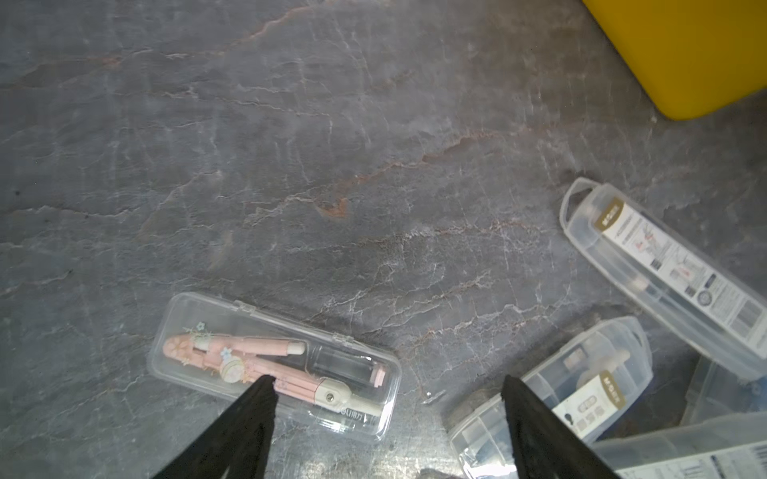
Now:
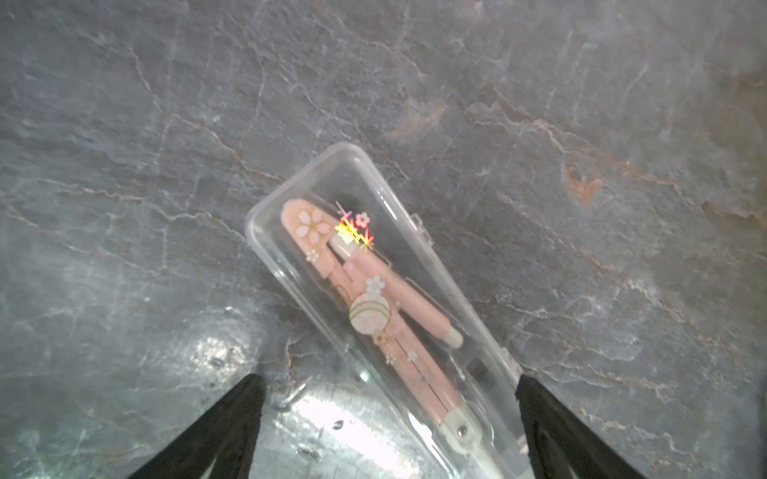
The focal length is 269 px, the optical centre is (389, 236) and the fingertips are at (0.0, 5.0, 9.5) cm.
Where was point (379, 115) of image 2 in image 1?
[199, 262]
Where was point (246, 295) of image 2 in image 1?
[182, 403]
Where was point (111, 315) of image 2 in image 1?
[120, 461]
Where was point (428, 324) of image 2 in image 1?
[275, 351]
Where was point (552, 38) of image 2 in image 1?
[267, 154]
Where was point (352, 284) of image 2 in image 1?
[216, 360]
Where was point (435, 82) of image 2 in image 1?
[218, 224]
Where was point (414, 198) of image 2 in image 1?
[243, 288]
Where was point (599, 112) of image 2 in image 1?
[319, 165]
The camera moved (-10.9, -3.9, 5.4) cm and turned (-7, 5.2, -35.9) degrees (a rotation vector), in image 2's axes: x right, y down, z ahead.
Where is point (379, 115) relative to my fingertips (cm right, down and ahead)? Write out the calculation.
In image 1: (199, 262)
Lens distortion: small
Corrected for the turn = (199, 262) rotated by (7, -5.2, 35.9) degrees = (190, 97)
Parallax in x = 190 − 379 = -189 px
Pixels from centre = 190 − 389 = -199 px
Depth = (focal length × move right − pixels from centre × move ahead) ÷ parallax = (269 × (-10.9) − (-199) × 5.4) ÷ (-189) = (-2932.1 − (-1074.6)) ÷ (-189) = -1857.5 ÷ (-189) = 9.8 cm
Right of the camera ≈ -0.4 cm
Down from the camera ≈ -4.2 cm
From the fingertips = (right, down, depth) − fingertips = (-0.4, -4.2, 9.8) − (0.0, 5.0, 9.5) = (-0.4, -9.2, 0.3) cm
If I closed now, would that point be between the fingertips? no
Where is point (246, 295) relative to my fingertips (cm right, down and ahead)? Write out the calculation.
In image 1: (182, 403)
Lens distortion: small
Corrected for the turn = (182, 403) rotated by (7, -5.2, 35.9) degrees = (96, 211)
Parallax in x = 96 − 246 = -150 px
Pixels from centre = 96 − 389 = -293 px
Depth = (focal length × move right − pixels from centre × move ahead) ÷ parallax = (269 × (-10.9) − (-293) × 5.4) ÷ (-150) = (-2932.1 − (-1582.2)) ÷ (-150) = -1349.9 ÷ (-150) = 9.0 cm
Right of the camera = (x − centre x) × depth ÷ focal length = (246 − 389) × 9.0 ÷ 269 = -4.8 cm
Down from the camera = (y − centre y) × depth ÷ focal length = (295 − 236) × 9.0 ÷ 269 = 2.0 cm
From the fingertips = (right, down, depth) − fingertips = (-4.8, 2.0, 9.0) − (0.0, 5.0, 9.5) = (-4.8, -3.0, -0.5) cm
If I closed now, would that point be between the fingertips? no
